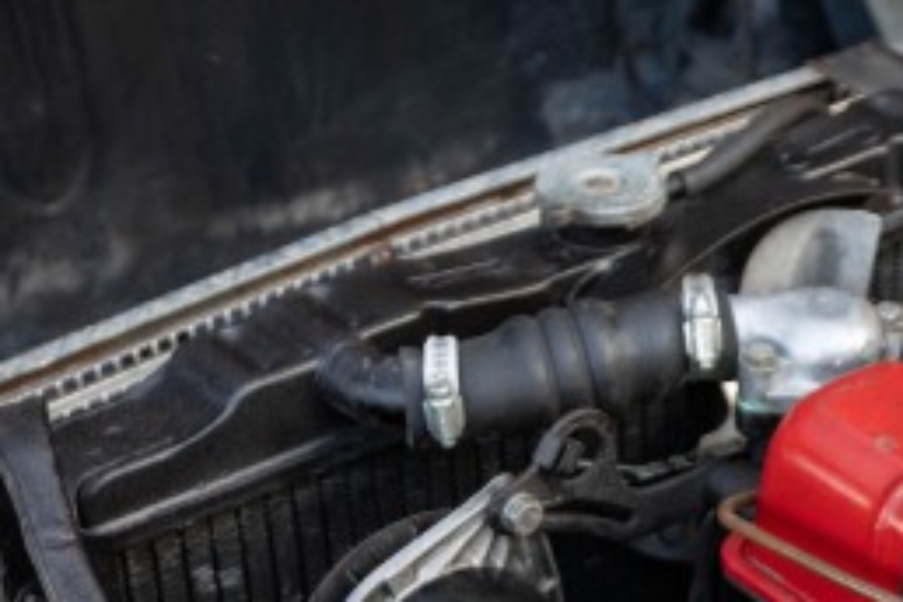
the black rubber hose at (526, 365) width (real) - 0.06 m
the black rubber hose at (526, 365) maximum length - 0.21 m
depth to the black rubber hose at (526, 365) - 1.90 m
